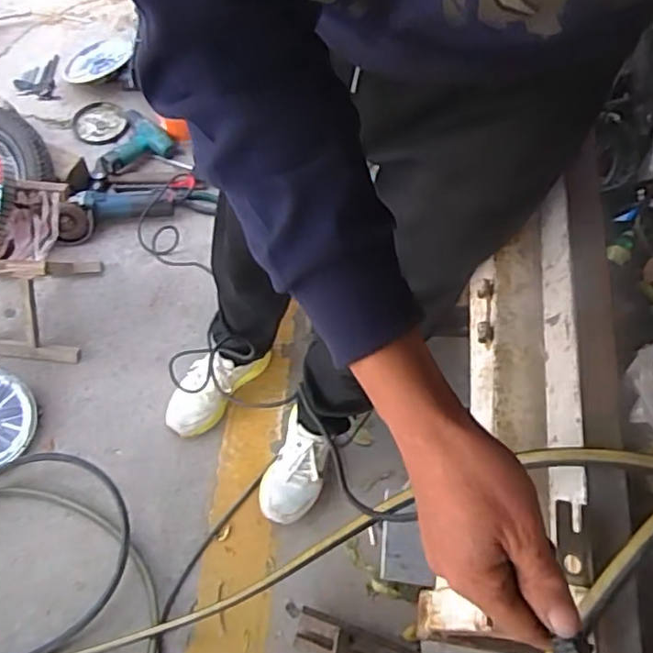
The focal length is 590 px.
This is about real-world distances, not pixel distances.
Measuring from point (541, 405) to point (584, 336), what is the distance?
7.7 cm

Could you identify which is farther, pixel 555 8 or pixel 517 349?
pixel 517 349

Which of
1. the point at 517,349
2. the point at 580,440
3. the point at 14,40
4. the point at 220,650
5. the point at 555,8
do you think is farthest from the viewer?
the point at 14,40

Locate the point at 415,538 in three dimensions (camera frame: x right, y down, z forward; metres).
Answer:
(0.147, 0.357, 1.005)

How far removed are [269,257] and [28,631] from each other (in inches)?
36.95

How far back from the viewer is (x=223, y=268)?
0.892 meters

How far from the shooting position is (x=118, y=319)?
1.264 meters

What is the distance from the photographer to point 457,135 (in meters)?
0.530

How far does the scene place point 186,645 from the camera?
0.968 m

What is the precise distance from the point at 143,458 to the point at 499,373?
0.751m

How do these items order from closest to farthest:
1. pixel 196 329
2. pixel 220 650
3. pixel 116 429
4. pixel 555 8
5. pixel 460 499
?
1. pixel 555 8
2. pixel 460 499
3. pixel 220 650
4. pixel 116 429
5. pixel 196 329

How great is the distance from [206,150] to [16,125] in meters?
1.248

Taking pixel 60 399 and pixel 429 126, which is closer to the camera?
pixel 429 126

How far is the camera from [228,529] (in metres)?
1.079

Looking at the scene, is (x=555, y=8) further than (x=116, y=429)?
No

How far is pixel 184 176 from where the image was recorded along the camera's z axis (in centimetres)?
143.1

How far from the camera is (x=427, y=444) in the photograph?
32.9 centimetres

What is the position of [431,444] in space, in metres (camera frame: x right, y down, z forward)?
(0.056, 0.064, 0.328)

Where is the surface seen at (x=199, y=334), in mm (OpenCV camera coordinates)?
(-282, 19, 1289)

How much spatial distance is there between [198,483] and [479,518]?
0.874 m

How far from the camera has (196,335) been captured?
1.286 meters

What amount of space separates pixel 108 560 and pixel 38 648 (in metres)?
0.172

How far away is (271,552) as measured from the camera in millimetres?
1069
